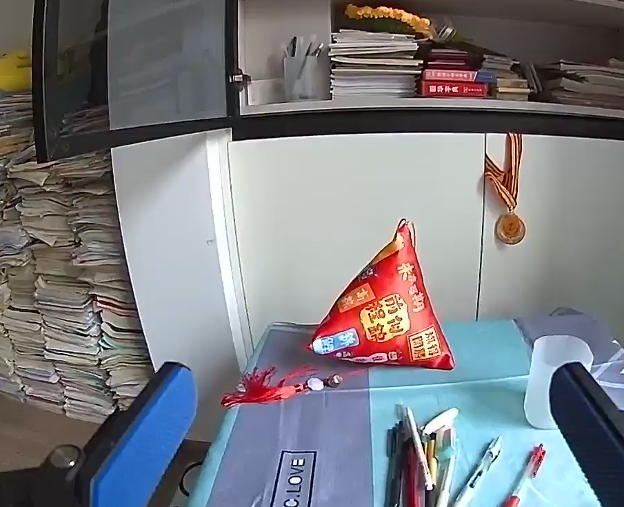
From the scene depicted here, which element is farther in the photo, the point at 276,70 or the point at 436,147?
the point at 276,70

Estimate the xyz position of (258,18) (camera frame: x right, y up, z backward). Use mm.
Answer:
(-135, 512, -827)

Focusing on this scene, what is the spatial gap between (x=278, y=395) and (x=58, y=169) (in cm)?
82.1

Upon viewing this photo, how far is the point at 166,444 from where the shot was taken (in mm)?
95

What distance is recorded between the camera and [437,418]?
44.6 cm

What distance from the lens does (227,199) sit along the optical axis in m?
0.86

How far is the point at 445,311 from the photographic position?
0.90m

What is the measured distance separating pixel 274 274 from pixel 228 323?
0.15 meters

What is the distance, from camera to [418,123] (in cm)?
79.2

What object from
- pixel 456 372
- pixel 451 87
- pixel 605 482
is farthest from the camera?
pixel 451 87

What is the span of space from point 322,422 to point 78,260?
839mm

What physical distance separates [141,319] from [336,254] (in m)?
0.48

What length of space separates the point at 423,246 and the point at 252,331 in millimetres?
437

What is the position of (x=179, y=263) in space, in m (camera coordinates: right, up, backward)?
(-0.282, -0.022, -0.869)

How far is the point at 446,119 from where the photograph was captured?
781mm

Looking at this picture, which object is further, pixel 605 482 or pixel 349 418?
pixel 349 418

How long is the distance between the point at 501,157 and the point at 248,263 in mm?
576

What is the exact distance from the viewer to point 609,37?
0.89 m

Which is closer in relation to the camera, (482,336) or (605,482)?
(605,482)

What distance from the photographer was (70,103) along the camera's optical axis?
0.39m

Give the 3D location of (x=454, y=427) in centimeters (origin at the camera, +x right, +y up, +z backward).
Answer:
(16.1, -20.6, -44.8)

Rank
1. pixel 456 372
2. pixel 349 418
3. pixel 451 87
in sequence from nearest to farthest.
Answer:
pixel 349 418
pixel 456 372
pixel 451 87

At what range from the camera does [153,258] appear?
0.88 meters
